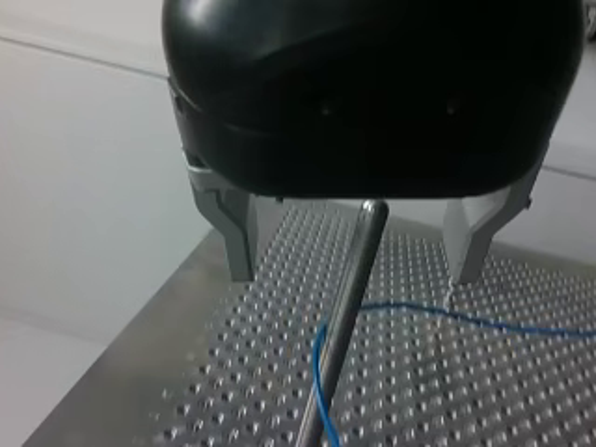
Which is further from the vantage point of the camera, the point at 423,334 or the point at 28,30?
the point at 28,30

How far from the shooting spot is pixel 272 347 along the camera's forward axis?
0.391 metres

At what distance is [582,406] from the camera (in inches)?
15.82

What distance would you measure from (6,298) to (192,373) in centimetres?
126.2

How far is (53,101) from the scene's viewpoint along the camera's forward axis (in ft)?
3.969

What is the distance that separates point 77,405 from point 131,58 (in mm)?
1006

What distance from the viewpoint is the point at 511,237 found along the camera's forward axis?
116.3cm

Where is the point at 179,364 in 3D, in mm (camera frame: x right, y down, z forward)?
(-74, 88, 354)

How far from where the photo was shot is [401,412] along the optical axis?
0.356 metres

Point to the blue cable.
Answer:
(533, 330)

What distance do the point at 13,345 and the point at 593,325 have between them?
1.270m

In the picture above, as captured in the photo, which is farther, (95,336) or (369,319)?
(95,336)

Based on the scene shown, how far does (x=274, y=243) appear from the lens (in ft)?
1.838

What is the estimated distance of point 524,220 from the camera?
1.145 meters

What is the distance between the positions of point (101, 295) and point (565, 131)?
1165 millimetres

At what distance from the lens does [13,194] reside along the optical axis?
4.289 feet

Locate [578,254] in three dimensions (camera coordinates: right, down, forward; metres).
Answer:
(0.577, 0.063, 1.154)

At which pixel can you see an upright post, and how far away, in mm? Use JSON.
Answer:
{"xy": [347, 308], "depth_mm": 238}

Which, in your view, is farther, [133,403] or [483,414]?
[483,414]
